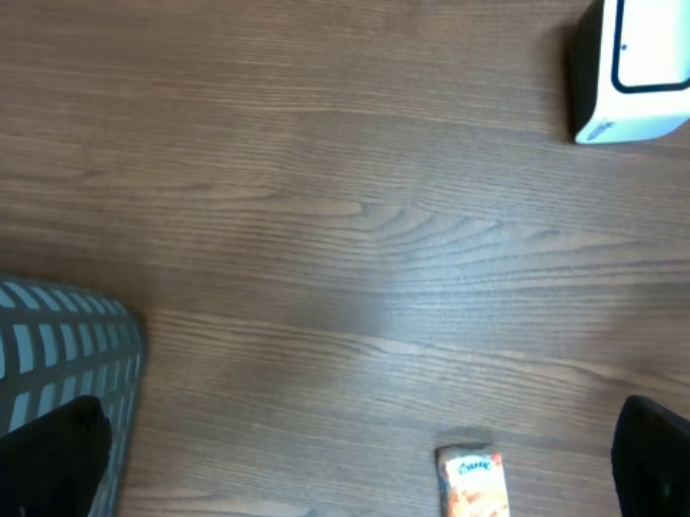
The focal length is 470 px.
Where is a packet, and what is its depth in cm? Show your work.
Location: (475, 481)
Opposite edges: (438, 483), (503, 476)
Span in the image = √((503 − 438)² + (483 − 476)²) = 65 px
Real span ≈ 5.5 cm
Distance = focal length × real span ÷ span in the image = 470 × 5.5 ÷ 65 = 39.8 cm
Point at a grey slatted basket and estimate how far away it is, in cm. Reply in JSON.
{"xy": [33, 365], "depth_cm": 24.2}
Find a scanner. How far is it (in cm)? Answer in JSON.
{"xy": [646, 65], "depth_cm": 37.7}
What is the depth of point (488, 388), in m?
0.43
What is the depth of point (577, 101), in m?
0.43
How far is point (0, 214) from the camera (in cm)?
45.4
